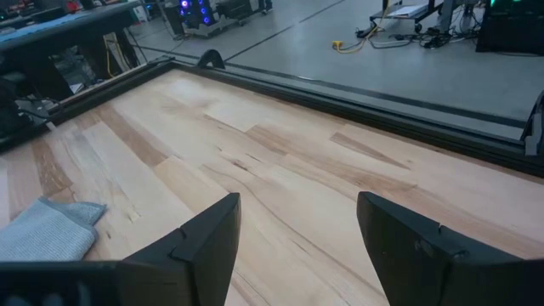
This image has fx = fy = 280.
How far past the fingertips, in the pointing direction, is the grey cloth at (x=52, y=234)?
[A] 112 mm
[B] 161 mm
B
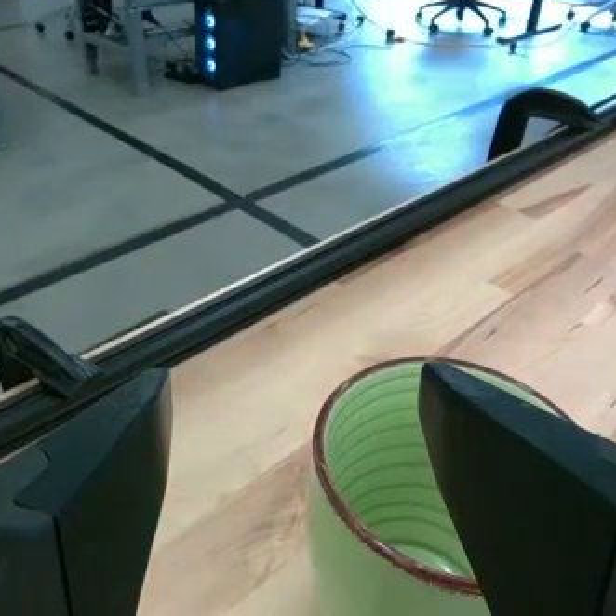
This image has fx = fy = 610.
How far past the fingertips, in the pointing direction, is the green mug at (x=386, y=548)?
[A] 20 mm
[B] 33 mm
B
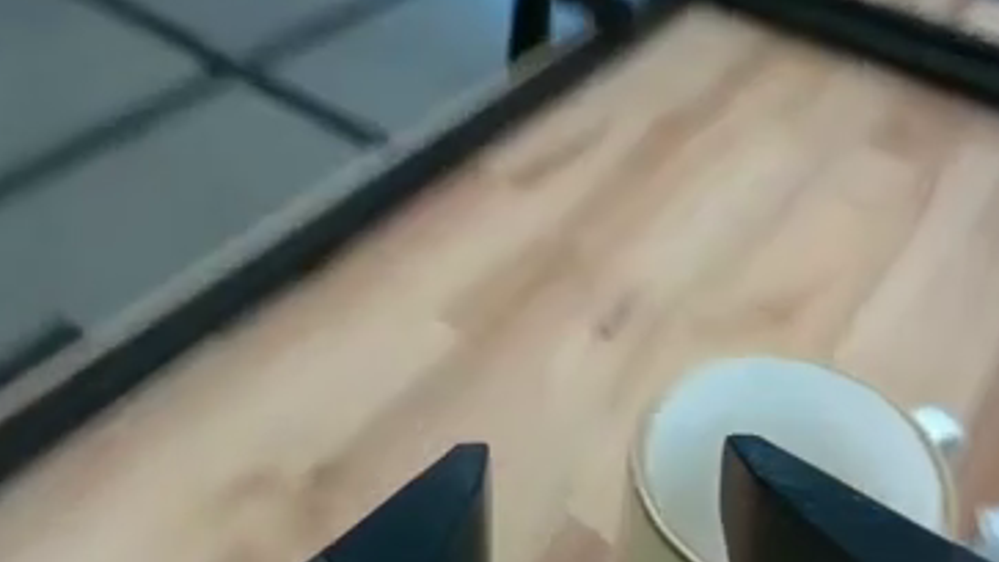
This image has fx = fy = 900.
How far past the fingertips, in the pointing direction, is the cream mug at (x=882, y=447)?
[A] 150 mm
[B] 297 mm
A
